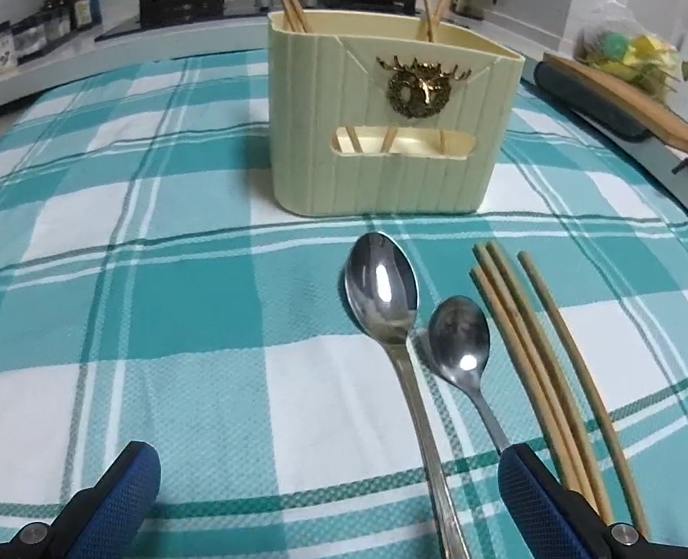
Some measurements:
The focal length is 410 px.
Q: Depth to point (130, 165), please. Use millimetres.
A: I'd say 318 millimetres.
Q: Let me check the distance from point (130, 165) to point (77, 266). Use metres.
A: Close to 0.131 metres.
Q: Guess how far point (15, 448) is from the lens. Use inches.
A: I'd say 5.3 inches.
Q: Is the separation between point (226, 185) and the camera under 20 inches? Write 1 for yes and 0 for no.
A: 1
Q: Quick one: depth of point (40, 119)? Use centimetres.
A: 43.1 centimetres, roughly.
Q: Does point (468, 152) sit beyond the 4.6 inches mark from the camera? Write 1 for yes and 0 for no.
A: 1
